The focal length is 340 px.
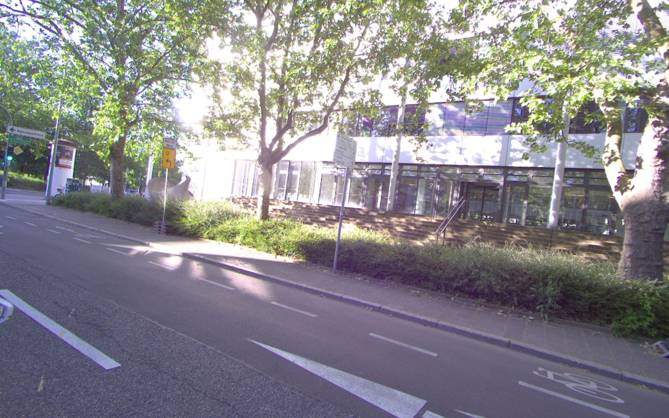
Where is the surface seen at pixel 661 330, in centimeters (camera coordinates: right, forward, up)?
(574, 605, -189)

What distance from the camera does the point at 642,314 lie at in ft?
20.1

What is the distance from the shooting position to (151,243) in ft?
35.8

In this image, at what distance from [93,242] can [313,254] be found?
6309 mm

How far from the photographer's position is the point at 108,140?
17.2 metres

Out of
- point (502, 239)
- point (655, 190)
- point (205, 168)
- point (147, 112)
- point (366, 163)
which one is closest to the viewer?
point (655, 190)

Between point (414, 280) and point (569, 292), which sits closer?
point (569, 292)

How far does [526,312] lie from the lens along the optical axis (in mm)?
6996

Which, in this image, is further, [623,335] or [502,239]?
[502,239]

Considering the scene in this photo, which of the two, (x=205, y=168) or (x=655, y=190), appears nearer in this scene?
(x=655, y=190)

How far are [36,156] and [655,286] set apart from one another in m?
62.8

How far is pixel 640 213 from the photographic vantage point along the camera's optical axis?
6680 mm

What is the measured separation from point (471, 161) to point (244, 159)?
18899mm

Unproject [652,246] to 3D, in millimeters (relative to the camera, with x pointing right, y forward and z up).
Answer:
(6034, 6550, -509)

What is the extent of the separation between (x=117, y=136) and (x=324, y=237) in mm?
13036

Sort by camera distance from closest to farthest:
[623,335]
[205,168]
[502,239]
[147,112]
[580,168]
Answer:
[623,335] → [502,239] → [580,168] → [147,112] → [205,168]

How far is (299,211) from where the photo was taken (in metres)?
20.1

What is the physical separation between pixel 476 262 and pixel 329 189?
63.3 ft

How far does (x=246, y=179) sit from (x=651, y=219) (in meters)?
29.6

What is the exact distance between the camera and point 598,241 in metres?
13.2

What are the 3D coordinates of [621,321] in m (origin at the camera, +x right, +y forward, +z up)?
(5.23, 6.30, -1.82)

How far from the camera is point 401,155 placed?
22.3 m

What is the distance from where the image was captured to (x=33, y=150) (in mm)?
46677
